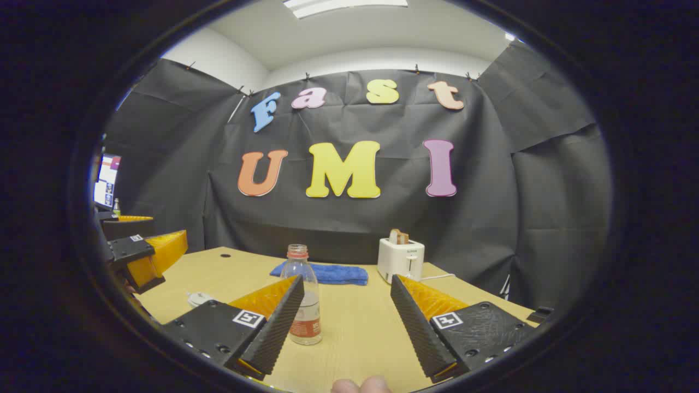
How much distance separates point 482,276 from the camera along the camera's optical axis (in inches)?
26.48

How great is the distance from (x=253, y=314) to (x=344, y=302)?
1.366 feet

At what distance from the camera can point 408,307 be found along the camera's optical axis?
0.097 m

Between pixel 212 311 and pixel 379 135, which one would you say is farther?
pixel 379 135

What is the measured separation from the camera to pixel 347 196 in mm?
818

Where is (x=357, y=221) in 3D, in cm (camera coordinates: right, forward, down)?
(5.0, 80.2, 3.9)

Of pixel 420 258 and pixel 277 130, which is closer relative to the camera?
pixel 420 258

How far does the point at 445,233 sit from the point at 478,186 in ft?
1.027

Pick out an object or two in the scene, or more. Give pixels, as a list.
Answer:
- bottle [303, 297]
- teapot [199, 298]

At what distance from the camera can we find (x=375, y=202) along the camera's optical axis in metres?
0.793

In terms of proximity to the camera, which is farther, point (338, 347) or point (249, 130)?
point (249, 130)

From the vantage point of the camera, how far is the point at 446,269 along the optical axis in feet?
2.386

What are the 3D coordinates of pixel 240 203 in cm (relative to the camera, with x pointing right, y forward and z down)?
(-60.6, 90.2, -6.7)

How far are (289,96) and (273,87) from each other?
281 millimetres

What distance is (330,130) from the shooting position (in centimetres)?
85.9

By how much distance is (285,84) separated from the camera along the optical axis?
0.976 m

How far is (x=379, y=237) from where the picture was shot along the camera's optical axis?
78.6 cm

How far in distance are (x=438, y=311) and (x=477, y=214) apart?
840 mm
